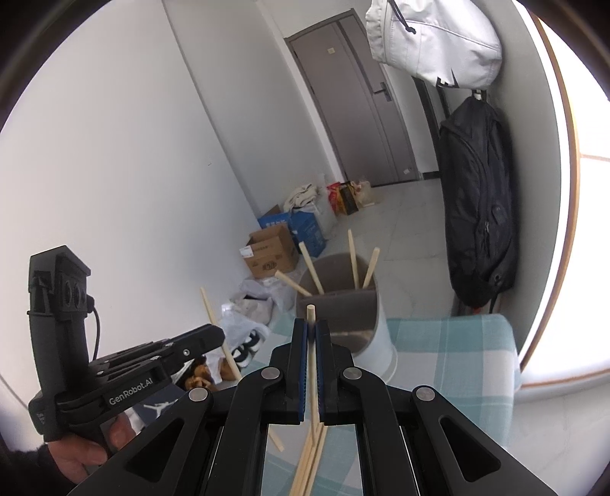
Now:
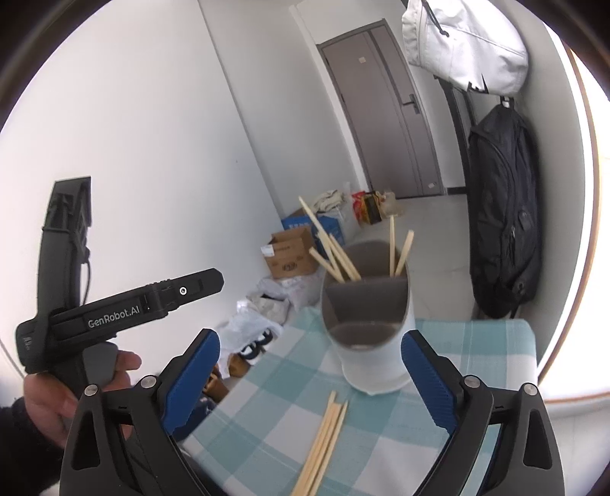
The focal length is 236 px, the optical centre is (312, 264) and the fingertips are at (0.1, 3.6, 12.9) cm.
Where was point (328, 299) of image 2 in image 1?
[301, 311]
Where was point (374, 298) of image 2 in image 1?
[344, 310]
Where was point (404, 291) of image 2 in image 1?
[374, 301]
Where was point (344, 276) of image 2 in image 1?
[314, 290]
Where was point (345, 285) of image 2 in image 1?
[316, 299]
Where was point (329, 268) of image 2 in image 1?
[298, 287]
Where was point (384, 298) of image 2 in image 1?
[354, 309]
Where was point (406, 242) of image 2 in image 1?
[373, 254]
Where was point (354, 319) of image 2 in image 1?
[327, 330]
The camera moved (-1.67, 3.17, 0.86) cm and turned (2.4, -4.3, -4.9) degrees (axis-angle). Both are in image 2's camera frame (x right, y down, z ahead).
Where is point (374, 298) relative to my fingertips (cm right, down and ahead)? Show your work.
Same point in image 1: (344, 310)
Lens distortion: small
With the camera's turn undone = (344, 310) rotated by (-2.4, 4.3, 4.9) degrees = (358, 324)
Shift in y = 324 - 298 = 26 px
Pixels from centre = 324 - 264 = 60 px
Depth = (focal length * move down - pixels from centre * move ahead) / shift = (236 * 3.17 - 60 * 0.86) / 26 = (748.12 - 51.6) / 26 = 696.52 / 26 = 26.8 cm
Right of the camera: about 7.3 cm
Down from the camera: about 4.1 cm
Offset = (right, down, depth) - fingertips = (7.3, 4.1, 26.8) - (0.1, 3.6, 12.9) = (7.2, 0.5, 13.9) cm
Between the fingers? no
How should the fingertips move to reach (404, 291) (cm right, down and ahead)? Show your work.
Same point in image 1: (374, 301)
Lens distortion: small
With the camera's turn undone = (374, 301) rotated by (-2.4, 4.3, 4.9) degrees = (390, 318)
Shift in y = 318 - 291 = 27 px
Pixels from centre = 318 - 264 = 54 px
Depth = (focal length * move down - pixels from centre * move ahead) / shift = (236 * 3.17 - 54 * 0.86) / 27 = (748.12 - 46.44) / 27 = 701.68 / 27 = 26.0 cm
Right of the camera: about 10.9 cm
Down from the camera: about 3.2 cm
Offset = (right, down, depth) - fingertips = (10.9, 3.2, 26.0) - (0.1, 3.6, 12.9) = (10.8, -0.4, 13.1) cm
Between the fingers? no
